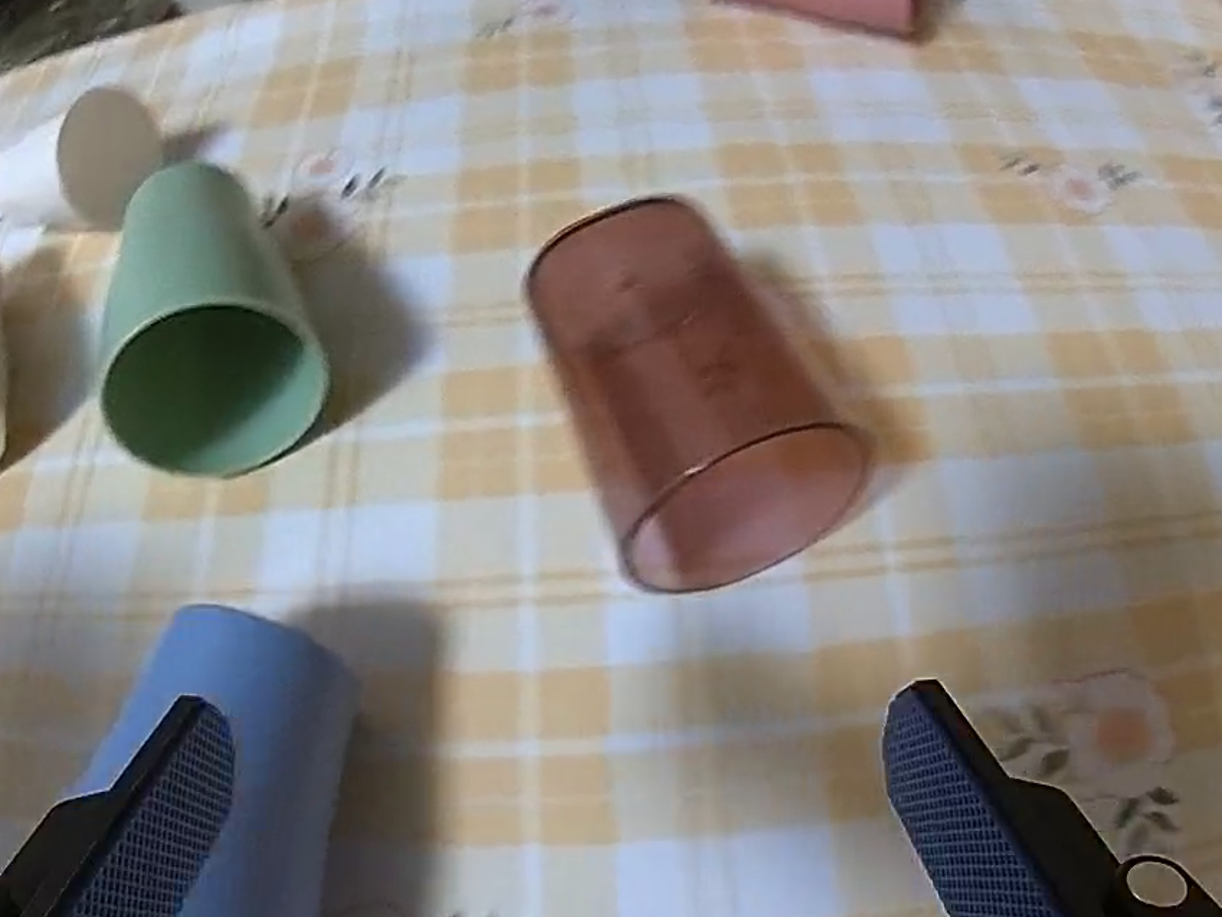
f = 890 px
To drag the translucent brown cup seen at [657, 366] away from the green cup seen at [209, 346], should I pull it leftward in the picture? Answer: No
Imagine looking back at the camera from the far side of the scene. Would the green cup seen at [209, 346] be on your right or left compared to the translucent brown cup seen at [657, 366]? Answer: Right
